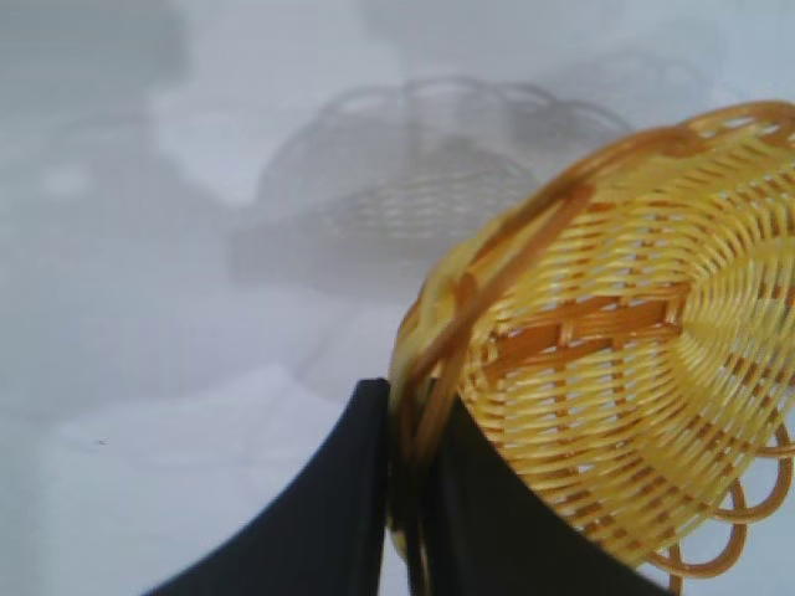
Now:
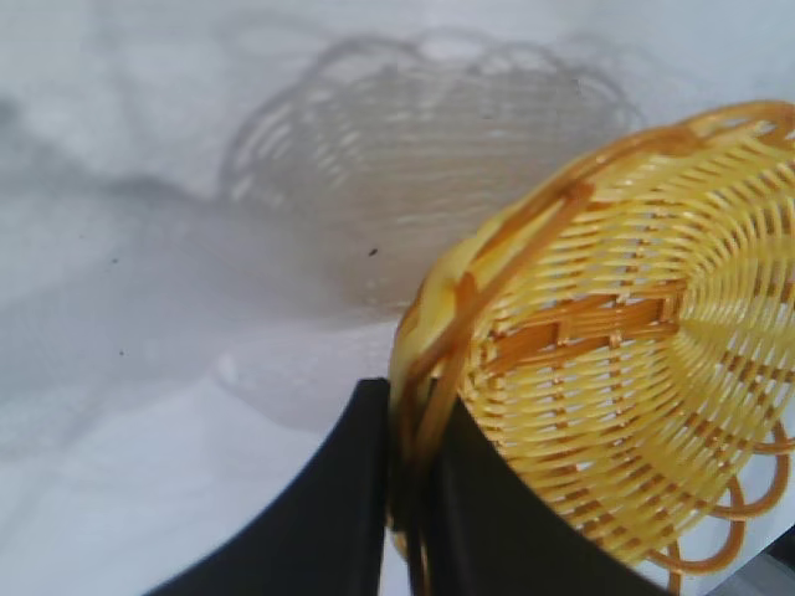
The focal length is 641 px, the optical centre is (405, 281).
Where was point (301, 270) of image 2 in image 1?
hidden
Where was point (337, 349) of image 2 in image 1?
hidden
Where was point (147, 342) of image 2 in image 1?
hidden
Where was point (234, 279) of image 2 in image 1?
hidden
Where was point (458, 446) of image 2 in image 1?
on the gripper
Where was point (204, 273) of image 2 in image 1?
hidden
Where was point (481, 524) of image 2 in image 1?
on the gripper
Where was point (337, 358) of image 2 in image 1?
hidden
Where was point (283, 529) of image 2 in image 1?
on the gripper
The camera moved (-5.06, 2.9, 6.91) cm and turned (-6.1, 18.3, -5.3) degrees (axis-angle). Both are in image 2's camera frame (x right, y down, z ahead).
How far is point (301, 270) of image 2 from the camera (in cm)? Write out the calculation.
In image 1: hidden, so can't triangulate
Depth: about 19.5 cm
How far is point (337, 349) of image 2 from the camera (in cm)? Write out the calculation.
In image 1: hidden, so can't triangulate
Depth: about 21.7 cm
